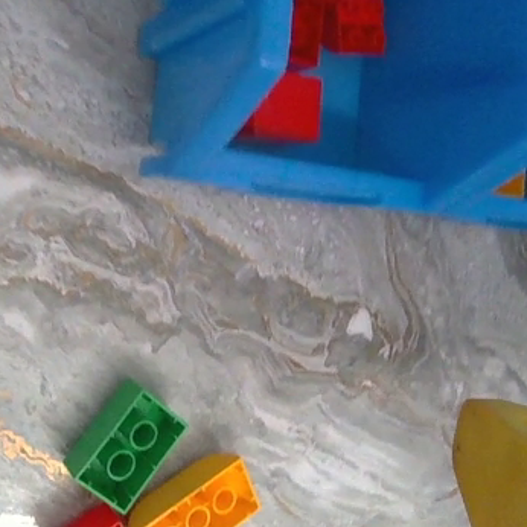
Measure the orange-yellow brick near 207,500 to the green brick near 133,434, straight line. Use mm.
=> approximately 52 mm
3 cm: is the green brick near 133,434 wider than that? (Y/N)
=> Y
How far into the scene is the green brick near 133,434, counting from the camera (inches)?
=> approximately 10.9 in
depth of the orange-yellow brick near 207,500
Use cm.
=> approximately 28.9 cm
